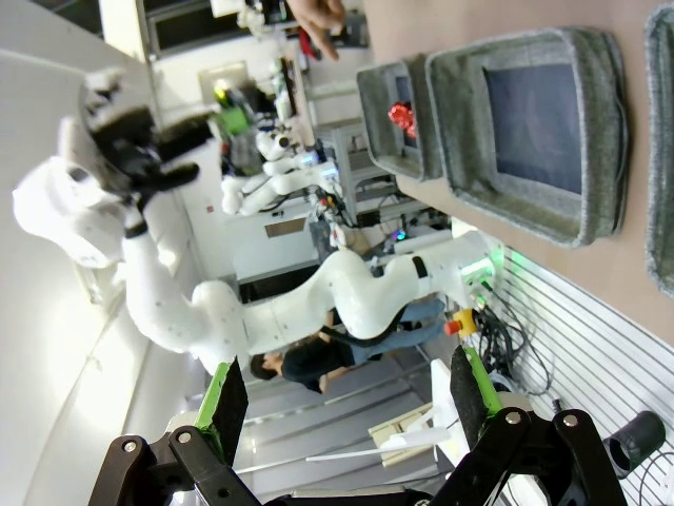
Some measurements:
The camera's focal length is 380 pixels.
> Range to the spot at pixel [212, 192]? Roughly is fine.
580 cm
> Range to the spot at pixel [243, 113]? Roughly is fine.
40 cm
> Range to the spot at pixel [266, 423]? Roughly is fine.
411 cm
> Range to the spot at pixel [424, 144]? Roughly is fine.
61 cm
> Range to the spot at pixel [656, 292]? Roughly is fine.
30 cm
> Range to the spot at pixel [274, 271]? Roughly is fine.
621 cm
